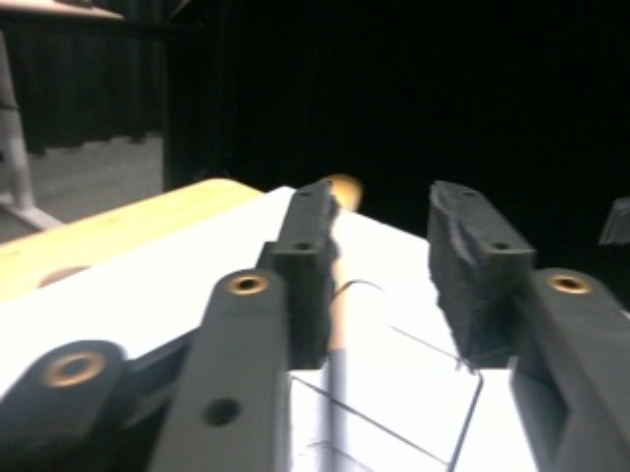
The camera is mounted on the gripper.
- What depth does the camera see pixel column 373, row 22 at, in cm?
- 92.0 cm
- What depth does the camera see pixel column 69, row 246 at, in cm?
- 37.7 cm
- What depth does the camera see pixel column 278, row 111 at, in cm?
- 122.9 cm
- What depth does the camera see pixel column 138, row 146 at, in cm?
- 248.8 cm
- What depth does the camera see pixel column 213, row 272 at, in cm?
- 34.5 cm
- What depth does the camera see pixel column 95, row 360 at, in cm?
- 6.3 cm
